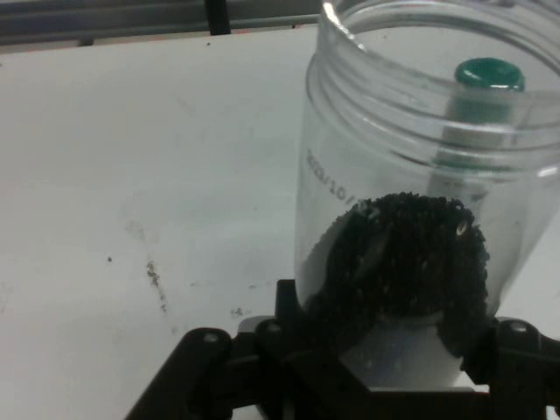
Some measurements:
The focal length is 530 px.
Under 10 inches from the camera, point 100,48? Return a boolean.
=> False
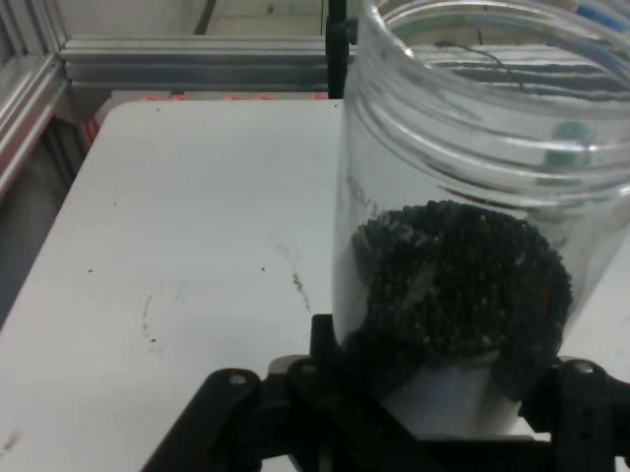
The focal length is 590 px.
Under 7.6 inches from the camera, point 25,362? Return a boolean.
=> False
